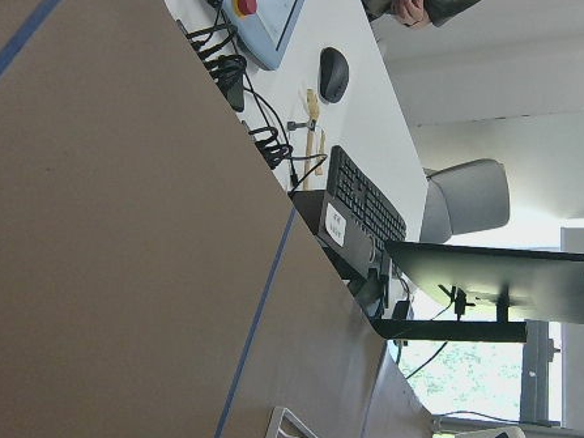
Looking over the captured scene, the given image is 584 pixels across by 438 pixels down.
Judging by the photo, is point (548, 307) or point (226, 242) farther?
point (548, 307)

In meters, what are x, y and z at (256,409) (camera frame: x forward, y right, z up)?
(0.711, -0.040, -0.220)

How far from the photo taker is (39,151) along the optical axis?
0.454 m

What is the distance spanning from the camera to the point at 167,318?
576mm

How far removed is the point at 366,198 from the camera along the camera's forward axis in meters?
1.275

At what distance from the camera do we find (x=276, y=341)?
2.476 feet

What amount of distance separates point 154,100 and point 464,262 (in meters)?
0.618

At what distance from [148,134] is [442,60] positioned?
217.3 centimetres

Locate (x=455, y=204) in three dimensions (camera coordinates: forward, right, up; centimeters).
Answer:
(240.5, 65.6, 5.8)

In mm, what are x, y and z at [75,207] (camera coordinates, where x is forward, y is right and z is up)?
(482, -168, 9)

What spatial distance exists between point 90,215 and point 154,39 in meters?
0.180

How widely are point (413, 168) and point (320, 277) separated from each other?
2.805 ft

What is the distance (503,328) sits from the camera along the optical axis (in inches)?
44.46

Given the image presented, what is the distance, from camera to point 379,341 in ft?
3.528

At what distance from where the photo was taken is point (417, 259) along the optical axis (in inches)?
40.75

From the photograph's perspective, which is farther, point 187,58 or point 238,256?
point 238,256

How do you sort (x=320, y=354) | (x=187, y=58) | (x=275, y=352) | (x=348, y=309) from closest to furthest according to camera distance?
1. (x=187, y=58)
2. (x=275, y=352)
3. (x=320, y=354)
4. (x=348, y=309)

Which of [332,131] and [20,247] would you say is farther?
[332,131]

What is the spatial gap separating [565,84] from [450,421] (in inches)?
57.12

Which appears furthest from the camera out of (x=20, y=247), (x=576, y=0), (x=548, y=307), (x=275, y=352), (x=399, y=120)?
(x=576, y=0)

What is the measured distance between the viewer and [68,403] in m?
0.474

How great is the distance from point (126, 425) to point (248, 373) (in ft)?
0.633

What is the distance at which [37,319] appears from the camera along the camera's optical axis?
45.0 cm
